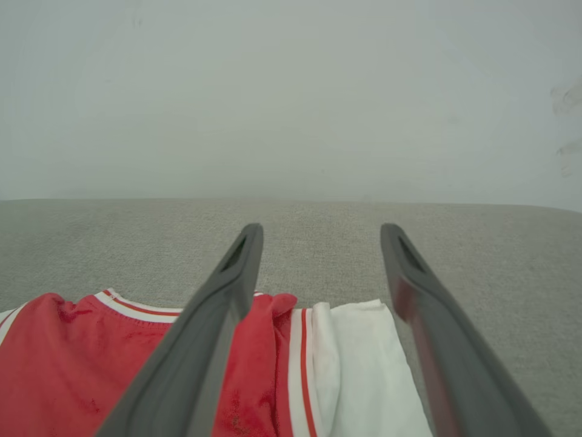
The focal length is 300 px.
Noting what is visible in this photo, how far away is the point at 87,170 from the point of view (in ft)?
2.370

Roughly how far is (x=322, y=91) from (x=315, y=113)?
39 millimetres

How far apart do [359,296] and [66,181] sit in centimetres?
80.4

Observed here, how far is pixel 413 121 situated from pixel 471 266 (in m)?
0.313

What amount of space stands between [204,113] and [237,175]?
134 mm

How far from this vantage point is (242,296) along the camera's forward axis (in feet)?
0.278

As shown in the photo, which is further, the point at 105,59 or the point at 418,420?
the point at 105,59

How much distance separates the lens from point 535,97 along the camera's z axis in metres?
0.430

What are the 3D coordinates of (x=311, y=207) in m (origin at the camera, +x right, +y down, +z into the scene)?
(0.029, -0.016, 0.408)

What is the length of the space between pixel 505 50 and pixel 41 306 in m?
0.654

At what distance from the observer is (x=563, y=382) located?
172 mm

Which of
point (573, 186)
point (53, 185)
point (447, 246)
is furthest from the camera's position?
point (53, 185)

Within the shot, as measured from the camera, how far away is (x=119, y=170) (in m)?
0.697

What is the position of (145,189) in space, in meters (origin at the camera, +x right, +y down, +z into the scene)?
(-0.336, -0.068, 0.710)

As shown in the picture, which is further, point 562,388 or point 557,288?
point 557,288

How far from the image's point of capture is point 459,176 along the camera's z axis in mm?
525

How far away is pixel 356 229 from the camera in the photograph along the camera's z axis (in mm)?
342

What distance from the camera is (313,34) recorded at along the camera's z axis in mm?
464

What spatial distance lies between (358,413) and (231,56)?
538mm

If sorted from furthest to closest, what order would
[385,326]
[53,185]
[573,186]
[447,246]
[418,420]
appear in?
[53,185]
[573,186]
[447,246]
[385,326]
[418,420]

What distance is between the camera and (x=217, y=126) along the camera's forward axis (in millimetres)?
585

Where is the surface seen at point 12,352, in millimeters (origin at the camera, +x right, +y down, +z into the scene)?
(-217, 104, 237)

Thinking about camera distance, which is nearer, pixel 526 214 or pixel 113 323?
pixel 113 323
